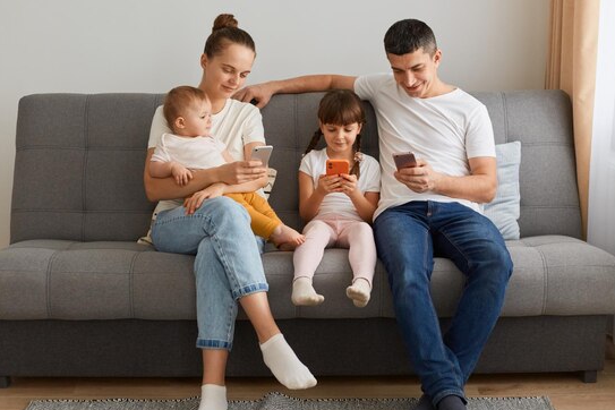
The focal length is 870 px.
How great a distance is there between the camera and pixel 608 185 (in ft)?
9.56

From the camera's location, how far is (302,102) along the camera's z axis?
10.3ft

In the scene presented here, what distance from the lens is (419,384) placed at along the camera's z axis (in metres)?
2.72

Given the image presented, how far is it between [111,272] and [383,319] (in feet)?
2.72

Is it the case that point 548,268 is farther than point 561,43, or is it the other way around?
point 561,43

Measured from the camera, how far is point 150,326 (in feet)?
8.67

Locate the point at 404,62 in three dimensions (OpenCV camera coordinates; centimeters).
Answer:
(31, -45, 274)

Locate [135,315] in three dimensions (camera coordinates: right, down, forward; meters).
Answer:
(-0.51, 0.33, 2.58)

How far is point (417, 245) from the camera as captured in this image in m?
2.56

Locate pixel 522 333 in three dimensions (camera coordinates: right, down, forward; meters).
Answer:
(0.65, 0.39, 2.65)

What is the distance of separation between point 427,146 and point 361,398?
84 cm

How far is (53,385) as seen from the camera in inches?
107

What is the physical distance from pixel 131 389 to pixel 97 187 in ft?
2.49

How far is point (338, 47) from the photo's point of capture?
141 inches

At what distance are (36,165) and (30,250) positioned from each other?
456 mm

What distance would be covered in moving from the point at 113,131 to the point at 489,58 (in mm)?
1561

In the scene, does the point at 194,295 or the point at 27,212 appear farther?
the point at 27,212

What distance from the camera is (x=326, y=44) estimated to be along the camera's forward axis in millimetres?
3573

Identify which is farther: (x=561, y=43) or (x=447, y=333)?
(x=561, y=43)

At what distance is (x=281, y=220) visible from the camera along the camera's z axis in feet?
10.0

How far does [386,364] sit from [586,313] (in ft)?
2.02
